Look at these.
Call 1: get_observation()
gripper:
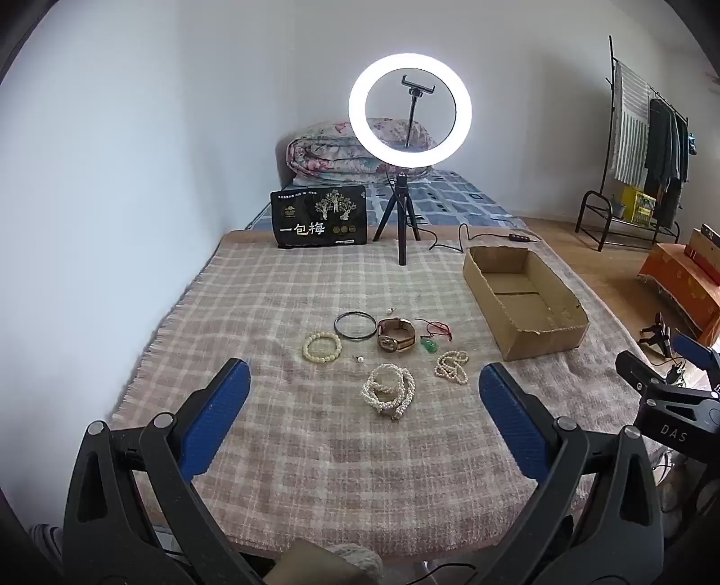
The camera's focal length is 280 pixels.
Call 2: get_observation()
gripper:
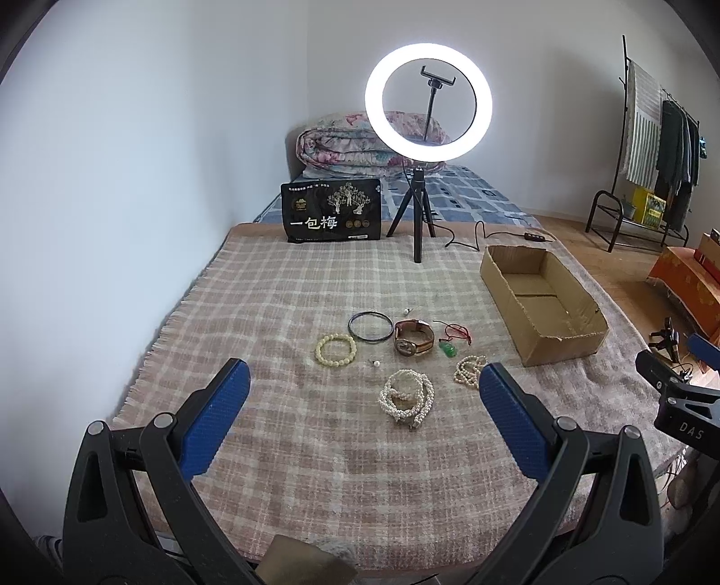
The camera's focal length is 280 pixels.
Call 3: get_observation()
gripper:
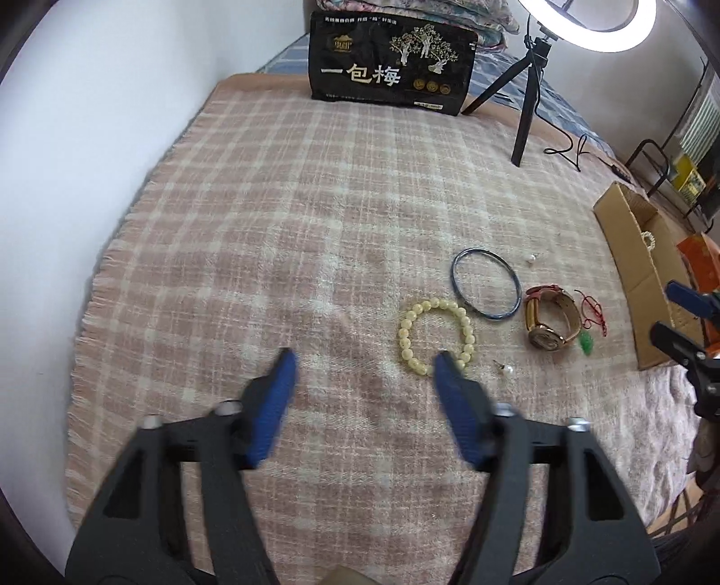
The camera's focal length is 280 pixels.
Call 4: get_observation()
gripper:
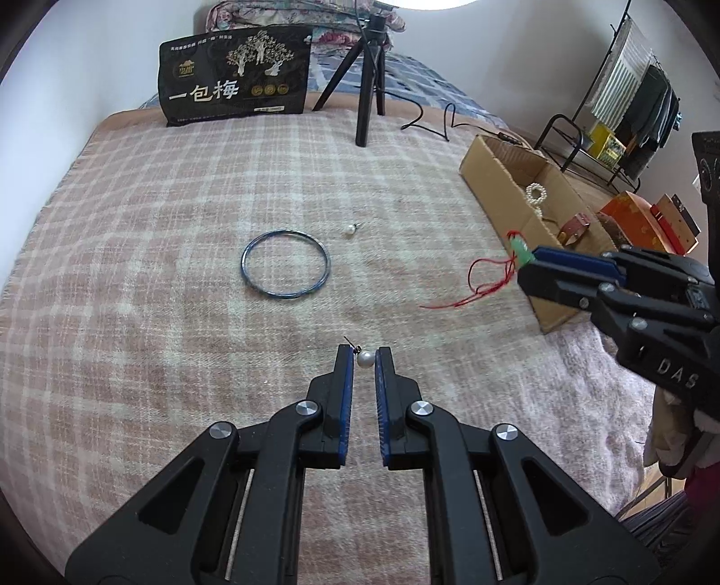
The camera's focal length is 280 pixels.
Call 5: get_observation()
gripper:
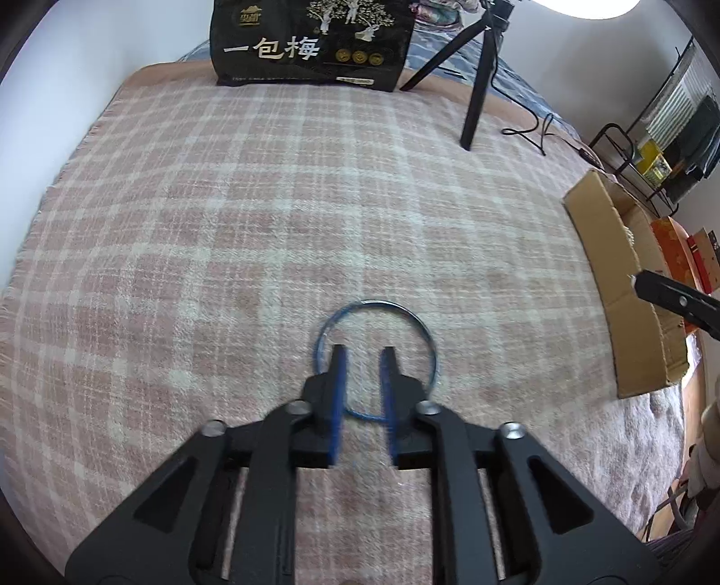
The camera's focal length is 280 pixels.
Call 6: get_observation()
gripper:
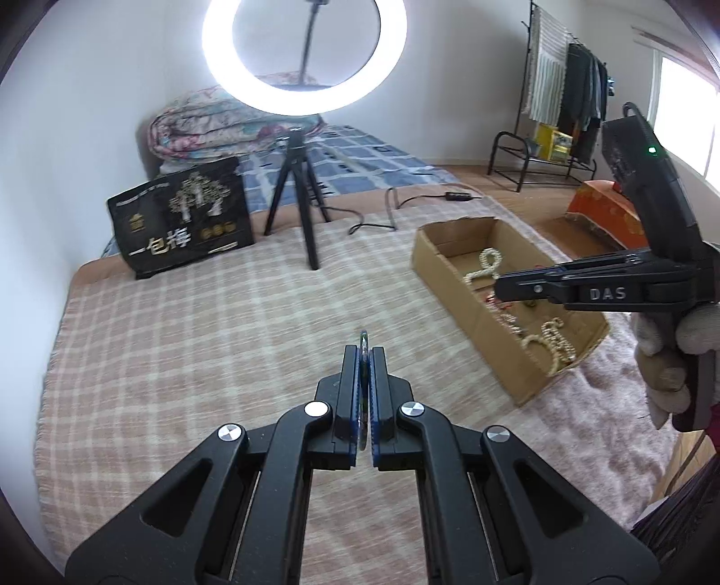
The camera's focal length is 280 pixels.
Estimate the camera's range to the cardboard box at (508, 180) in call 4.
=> I'd say 246 mm.
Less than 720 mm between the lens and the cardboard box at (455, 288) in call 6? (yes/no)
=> Yes
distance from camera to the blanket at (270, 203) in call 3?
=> Around 234 mm.
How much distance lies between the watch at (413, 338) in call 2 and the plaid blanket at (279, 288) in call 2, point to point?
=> It comes to 260 mm.
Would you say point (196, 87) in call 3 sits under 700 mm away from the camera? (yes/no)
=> Yes
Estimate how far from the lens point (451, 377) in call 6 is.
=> Looks like 263 mm.
